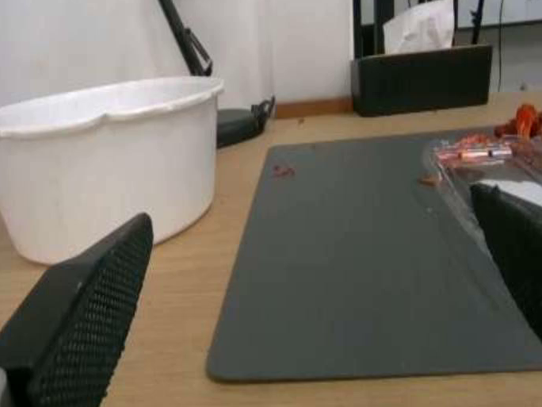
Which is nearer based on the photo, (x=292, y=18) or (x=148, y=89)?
(x=148, y=89)

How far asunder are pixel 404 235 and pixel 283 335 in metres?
0.128

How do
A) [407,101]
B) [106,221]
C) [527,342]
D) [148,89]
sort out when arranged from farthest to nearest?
1. [407,101]
2. [148,89]
3. [106,221]
4. [527,342]

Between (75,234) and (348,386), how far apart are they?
23.2cm

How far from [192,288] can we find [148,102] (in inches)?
9.76

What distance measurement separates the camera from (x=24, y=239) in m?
0.332

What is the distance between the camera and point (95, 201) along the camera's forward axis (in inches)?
11.73

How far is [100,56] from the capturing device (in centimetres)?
79.0

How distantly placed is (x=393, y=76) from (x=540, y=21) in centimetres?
233.8

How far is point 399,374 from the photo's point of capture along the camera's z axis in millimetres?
192

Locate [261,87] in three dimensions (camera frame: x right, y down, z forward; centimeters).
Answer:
(-1.8, -17.7, 78.3)

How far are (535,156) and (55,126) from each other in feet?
1.301

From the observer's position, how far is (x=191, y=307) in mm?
263

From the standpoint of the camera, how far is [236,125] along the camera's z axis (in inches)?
24.11

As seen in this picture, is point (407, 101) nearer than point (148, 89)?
No

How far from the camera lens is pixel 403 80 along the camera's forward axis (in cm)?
65.2

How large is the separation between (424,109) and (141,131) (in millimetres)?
530

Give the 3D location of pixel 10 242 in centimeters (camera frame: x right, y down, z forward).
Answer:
(-25.6, 2.8, 38.4)

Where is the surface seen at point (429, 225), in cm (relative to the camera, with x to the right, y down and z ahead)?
(12.6, 1.3, 30.6)

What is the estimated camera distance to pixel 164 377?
0.215 m

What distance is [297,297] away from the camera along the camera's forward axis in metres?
0.254

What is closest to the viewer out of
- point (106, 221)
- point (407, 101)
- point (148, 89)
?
point (106, 221)
